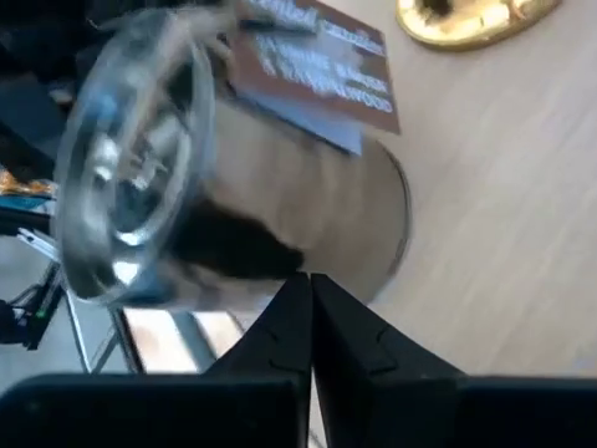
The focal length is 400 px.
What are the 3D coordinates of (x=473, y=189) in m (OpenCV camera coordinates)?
(0.054, -0.011, 0.129)

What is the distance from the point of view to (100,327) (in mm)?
2323

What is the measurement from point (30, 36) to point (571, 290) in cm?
18.3

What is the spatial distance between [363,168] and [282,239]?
0.123 feet

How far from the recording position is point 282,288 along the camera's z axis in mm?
93

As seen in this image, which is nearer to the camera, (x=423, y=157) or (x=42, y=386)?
(x=42, y=386)

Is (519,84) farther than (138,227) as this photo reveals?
Yes

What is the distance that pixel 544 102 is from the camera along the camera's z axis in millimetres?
121

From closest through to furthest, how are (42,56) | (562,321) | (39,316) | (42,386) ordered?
(42,386), (562,321), (42,56), (39,316)

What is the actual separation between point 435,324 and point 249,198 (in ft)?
0.24

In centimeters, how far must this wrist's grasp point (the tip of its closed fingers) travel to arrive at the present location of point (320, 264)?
1.1

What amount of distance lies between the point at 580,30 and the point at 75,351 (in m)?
2.94

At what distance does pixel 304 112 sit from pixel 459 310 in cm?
7.5

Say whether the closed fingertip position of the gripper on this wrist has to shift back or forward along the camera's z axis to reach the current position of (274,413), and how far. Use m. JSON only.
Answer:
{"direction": "back", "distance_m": 0.076}

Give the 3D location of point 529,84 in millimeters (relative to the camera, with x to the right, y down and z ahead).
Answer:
(69, -42, 124)

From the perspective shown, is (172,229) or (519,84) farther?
(519,84)

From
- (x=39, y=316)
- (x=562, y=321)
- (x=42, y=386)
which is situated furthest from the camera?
(x=39, y=316)

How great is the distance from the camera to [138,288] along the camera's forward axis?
0.09m

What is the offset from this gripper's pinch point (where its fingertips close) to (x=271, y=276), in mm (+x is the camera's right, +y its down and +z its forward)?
(-11, -3, 1)

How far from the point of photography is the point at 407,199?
0.470 feet

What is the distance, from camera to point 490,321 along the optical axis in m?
0.12

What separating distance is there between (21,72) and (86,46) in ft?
0.08

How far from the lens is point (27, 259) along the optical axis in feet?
10.68

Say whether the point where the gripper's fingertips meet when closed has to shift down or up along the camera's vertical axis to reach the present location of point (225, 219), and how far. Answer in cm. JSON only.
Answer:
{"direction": "up", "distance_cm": 1.9}

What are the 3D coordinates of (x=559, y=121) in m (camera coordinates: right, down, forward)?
(0.073, -0.029, 0.118)

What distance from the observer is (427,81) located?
145mm

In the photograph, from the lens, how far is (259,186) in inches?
3.88
